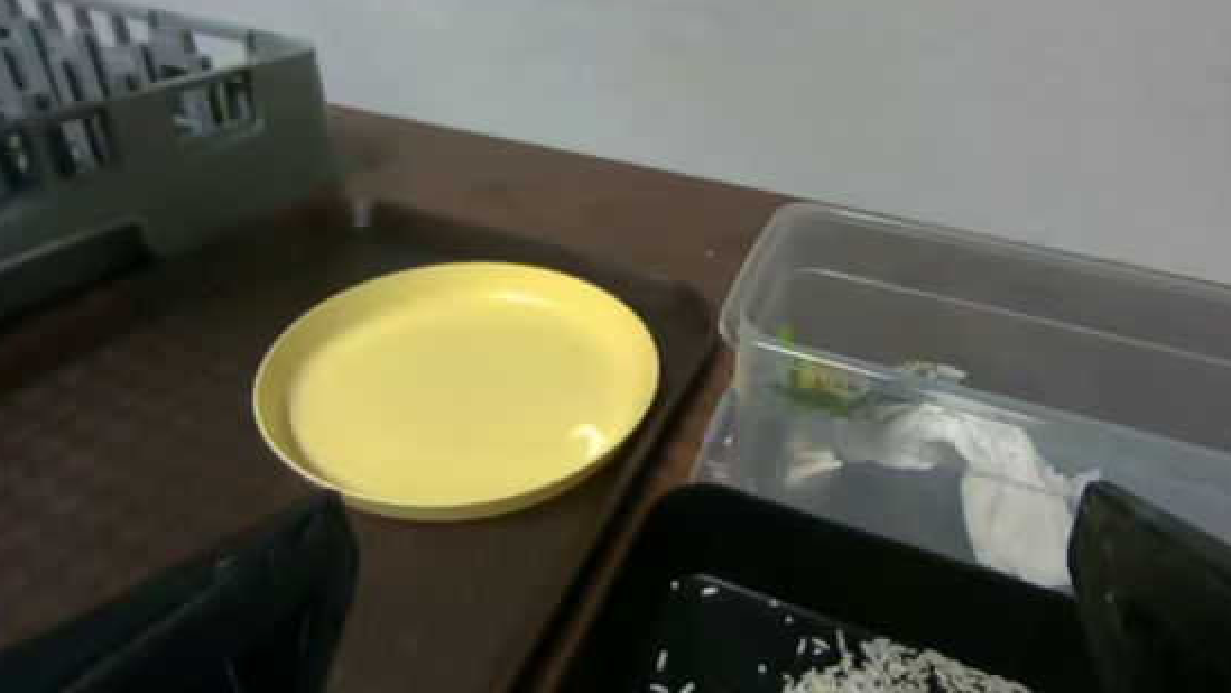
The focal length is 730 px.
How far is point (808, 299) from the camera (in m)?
0.355
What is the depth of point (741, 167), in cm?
61.9
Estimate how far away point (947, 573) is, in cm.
25.0
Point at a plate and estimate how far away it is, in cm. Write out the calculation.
Position in the image: (458, 386)
Edge pixels: (256, 391), (655, 391)
Apparent size = 655 - 256 = 399 px
Real size ~ 18.2 cm
Depth = focal length * real size / apparent size = 730 * 18.2 / 399 = 33.3 cm
